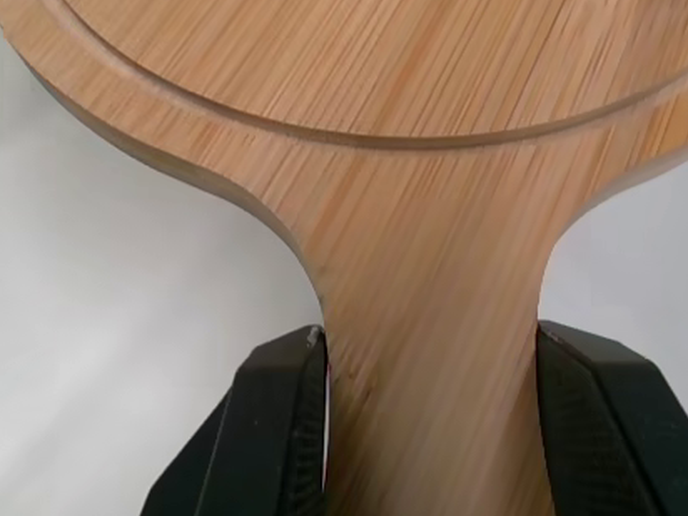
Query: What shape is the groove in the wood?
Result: The visible part of the groove is a curved arc.
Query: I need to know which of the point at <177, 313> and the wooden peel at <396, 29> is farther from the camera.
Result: point at <177, 313>
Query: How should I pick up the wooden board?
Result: Grip it firmly by the sides of its handle and keep it level as you lift.
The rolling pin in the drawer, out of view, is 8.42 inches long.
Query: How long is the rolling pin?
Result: 8.42 inches
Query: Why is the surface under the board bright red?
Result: It isn't red; the surface under the board is white or pale grey.
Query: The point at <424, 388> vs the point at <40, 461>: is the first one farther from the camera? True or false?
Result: False.
